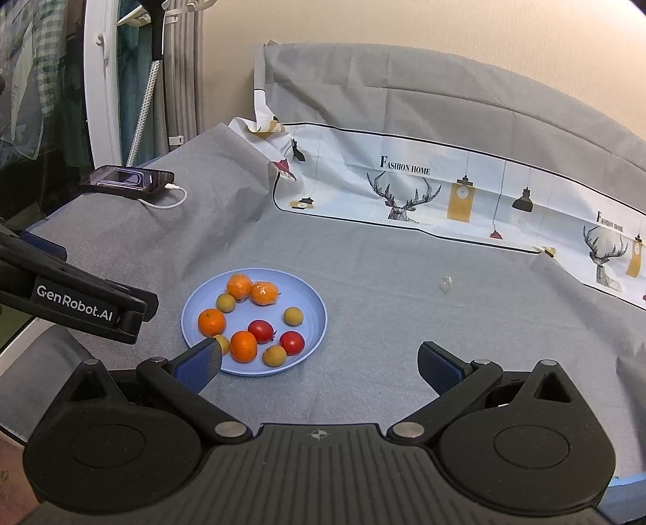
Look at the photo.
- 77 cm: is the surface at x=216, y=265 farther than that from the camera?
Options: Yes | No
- No
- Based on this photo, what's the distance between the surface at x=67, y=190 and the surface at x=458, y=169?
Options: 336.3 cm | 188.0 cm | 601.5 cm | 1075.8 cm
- 188.0 cm
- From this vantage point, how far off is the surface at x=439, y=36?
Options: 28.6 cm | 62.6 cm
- 62.6 cm
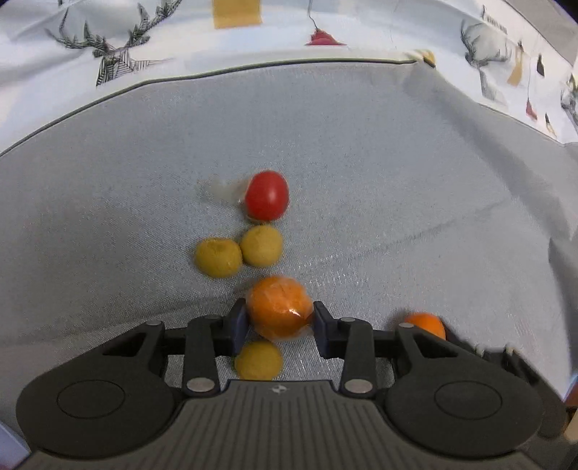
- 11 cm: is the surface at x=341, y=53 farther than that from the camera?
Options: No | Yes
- Yes
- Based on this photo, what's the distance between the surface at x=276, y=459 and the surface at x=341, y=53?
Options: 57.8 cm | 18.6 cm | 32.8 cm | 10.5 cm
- 32.8 cm
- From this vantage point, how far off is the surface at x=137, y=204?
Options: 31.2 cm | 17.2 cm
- 17.2 cm
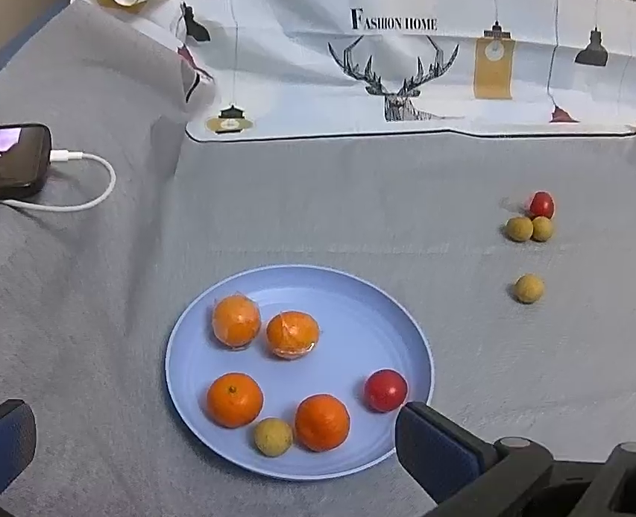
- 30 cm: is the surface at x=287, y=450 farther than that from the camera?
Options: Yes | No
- Yes
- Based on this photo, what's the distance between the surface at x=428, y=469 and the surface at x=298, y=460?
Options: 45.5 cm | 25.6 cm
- 25.6 cm
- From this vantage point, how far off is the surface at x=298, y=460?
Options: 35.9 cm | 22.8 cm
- 35.9 cm
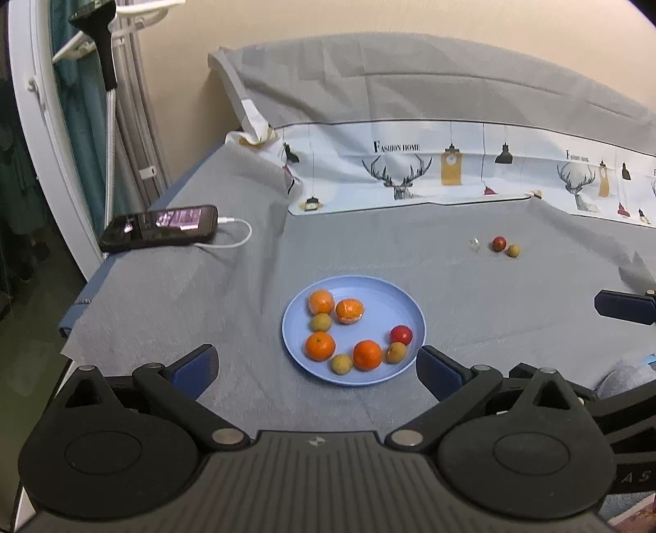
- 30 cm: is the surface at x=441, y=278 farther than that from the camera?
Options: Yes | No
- Yes
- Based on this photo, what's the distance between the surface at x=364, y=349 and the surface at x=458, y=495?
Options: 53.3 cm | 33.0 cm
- 33.0 cm
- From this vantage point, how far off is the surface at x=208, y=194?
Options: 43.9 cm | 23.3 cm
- 43.9 cm
